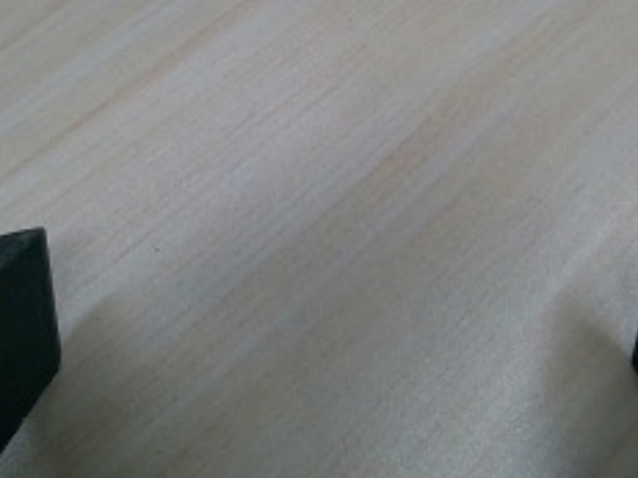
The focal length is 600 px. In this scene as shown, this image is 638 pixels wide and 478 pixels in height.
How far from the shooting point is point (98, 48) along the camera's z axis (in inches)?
4.95

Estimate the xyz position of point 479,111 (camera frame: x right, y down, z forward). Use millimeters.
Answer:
(32, -26, 122)

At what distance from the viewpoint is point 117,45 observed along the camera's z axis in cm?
12.6

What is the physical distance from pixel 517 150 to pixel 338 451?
0.218 ft

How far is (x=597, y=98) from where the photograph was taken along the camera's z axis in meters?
0.12

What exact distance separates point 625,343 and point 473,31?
0.07 metres

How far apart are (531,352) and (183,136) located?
0.07 meters

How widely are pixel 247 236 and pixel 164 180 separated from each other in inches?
0.79

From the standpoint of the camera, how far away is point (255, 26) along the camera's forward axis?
0.13 metres

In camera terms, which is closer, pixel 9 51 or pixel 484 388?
pixel 484 388

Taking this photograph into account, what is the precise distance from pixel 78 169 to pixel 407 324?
6.9 cm

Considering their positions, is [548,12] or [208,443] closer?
[208,443]

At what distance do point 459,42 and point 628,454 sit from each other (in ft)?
0.28

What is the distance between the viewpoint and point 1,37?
4.95 inches

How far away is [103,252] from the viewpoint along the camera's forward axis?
0.353 feet

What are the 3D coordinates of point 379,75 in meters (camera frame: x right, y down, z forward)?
(0.013, -0.034, 0.125)

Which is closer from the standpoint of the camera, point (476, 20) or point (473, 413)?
point (473, 413)

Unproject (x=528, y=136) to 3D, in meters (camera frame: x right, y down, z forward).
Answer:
(0.042, -0.020, 0.120)

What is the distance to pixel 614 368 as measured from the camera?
10.3 centimetres

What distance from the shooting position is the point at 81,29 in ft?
0.42

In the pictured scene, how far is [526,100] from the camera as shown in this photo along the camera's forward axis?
12.4 centimetres
